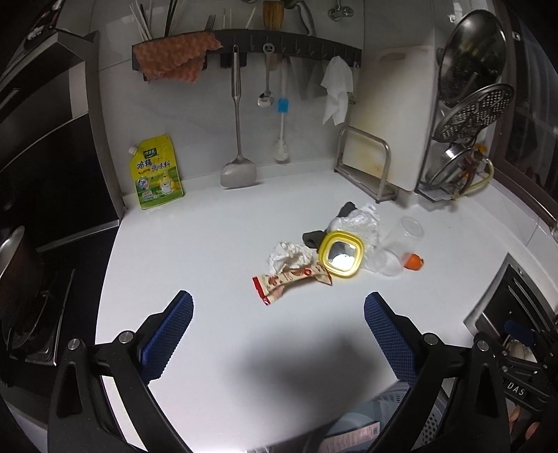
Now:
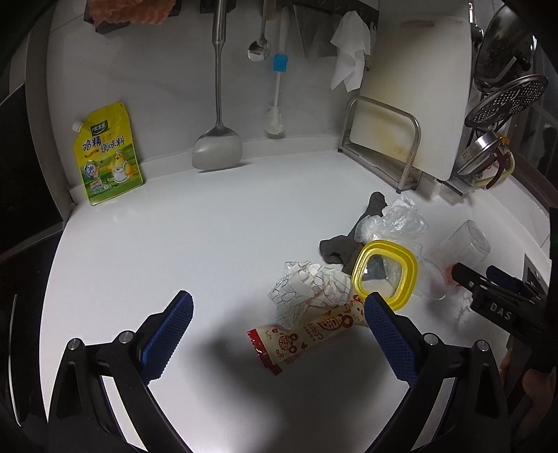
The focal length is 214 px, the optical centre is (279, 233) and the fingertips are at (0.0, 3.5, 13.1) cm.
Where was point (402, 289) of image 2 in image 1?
[355, 264]
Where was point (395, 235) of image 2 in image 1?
[352, 228]
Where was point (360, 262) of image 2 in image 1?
[326, 246]
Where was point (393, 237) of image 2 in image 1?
[350, 230]
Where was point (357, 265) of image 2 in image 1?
[323, 247]
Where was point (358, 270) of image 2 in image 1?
[325, 251]
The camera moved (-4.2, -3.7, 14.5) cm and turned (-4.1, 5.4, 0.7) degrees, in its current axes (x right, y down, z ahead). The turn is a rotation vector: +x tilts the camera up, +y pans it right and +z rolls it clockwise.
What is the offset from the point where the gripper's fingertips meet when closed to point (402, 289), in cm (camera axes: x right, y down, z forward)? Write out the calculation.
Same point in image 1: (355, 264)
Lens distortion: too large to triangulate
Estimated depth ≈ 20.3 cm
Right of the camera ≈ 13.6 cm
Down from the camera ≈ 6.3 cm
From the fingertips = (right, down, depth) - fingertips = (13.6, 6.3, 20.3) - (0.0, 3.5, 13.1) = (13.6, 2.8, 7.2) cm
Between the fingers? no
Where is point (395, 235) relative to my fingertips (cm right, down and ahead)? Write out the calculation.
Same point in image 1: (352, 228)
Lens distortion: too large to triangulate
Estimated depth ≈ 22.2 cm
Right of the camera ≈ 13.5 cm
Down from the camera ≈ 0.3 cm
From the fingertips = (right, down, depth) - fingertips = (13.5, 0.3, 22.2) - (0.0, 3.5, 13.1) = (13.5, -3.2, 9.1) cm
Between the fingers? no
